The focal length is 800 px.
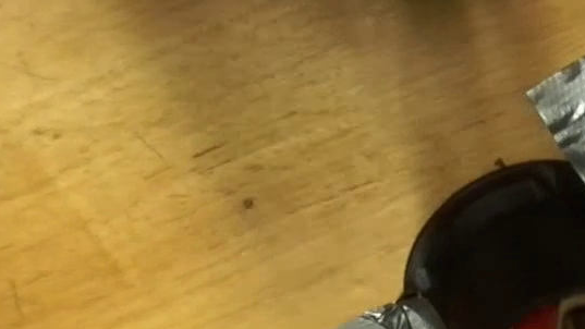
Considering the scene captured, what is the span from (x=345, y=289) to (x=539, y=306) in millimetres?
92

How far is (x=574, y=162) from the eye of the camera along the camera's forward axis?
28.2 centimetres

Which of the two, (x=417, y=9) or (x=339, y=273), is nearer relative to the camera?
(x=417, y=9)

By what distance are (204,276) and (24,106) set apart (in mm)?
83

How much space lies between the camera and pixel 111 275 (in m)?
0.304

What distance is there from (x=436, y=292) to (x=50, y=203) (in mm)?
136

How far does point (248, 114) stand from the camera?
27.6 centimetres

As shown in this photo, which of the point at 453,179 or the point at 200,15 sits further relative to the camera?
the point at 453,179

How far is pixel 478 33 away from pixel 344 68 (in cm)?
4.6

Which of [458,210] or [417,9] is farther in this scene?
[458,210]

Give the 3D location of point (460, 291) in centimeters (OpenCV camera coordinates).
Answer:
(5.7, 4.3, 26.8)

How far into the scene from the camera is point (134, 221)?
0.294 m

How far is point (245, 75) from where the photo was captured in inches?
10.63

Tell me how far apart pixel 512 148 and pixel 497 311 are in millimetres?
65

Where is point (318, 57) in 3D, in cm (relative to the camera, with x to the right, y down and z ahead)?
(0.9, -3.5, 26.7)

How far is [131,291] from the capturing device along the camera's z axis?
308 mm

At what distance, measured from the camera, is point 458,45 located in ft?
0.866

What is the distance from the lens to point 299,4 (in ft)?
0.851

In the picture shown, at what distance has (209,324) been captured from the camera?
1.033 ft

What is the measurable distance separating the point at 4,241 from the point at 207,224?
0.067m

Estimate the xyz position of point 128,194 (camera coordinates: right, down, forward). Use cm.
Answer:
(-5.4, 1.1, 28.9)
